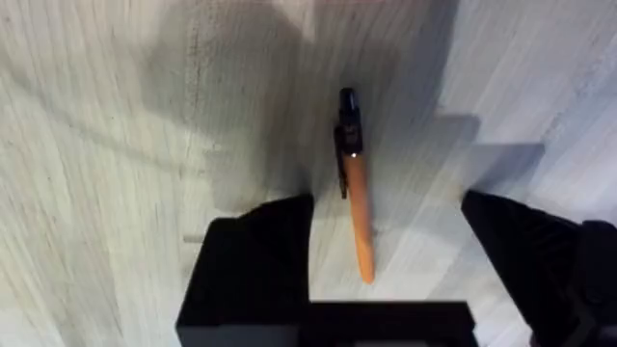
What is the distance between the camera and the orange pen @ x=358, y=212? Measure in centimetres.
19.9 centimetres.
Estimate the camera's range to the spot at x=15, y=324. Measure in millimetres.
263 millimetres.
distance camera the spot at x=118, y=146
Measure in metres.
0.174 metres.
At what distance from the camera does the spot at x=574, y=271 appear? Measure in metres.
0.136 metres.
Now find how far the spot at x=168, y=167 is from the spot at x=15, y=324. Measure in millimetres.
202 millimetres.
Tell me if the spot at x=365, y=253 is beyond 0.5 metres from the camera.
No.
